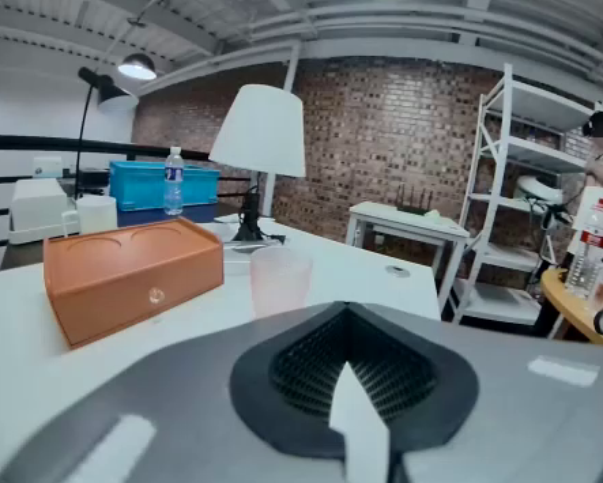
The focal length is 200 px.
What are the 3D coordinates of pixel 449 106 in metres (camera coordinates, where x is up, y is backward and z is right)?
(1.329, -1.441, 1.462)

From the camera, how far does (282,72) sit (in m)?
2.28

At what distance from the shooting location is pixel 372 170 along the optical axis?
6.634ft

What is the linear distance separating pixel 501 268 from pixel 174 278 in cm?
271.2

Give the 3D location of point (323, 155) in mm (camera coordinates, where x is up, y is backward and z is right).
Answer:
(993, -2254, 232)

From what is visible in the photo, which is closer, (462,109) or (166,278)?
(166,278)

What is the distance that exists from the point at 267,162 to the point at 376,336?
388 mm

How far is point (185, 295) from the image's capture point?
1.022ft

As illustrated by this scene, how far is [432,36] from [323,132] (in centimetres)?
178.5

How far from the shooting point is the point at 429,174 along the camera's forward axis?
1742 mm

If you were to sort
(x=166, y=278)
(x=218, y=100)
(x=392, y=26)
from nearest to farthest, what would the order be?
(x=166, y=278), (x=392, y=26), (x=218, y=100)

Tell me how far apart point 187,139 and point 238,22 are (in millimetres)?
2243

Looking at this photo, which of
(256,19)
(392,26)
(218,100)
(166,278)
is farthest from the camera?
(218,100)

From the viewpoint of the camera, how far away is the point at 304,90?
2.15 metres

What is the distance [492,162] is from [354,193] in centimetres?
153.7

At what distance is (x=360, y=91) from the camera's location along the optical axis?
1.84m

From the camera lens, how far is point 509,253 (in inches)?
52.12

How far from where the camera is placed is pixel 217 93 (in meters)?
2.94

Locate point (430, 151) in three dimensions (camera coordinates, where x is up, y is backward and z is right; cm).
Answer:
(87.9, -167.1, 128.4)

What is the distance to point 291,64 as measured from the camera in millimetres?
2006

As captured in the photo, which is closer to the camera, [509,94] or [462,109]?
[509,94]

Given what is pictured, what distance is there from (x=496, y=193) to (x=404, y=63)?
67.75 inches

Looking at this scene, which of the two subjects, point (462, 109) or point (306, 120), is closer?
point (462, 109)
